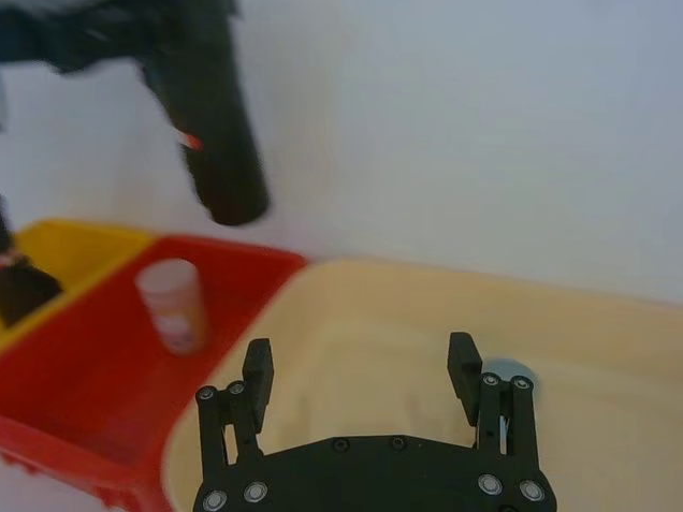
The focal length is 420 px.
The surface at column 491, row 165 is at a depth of 13 inches.
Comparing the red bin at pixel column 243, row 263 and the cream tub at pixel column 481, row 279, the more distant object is the red bin.
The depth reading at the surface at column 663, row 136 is 11 inches.
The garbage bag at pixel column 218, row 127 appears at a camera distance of 9 inches.
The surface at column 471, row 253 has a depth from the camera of 14 inches.
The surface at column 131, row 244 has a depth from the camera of 19 inches.
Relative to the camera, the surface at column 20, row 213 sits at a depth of 23 inches.
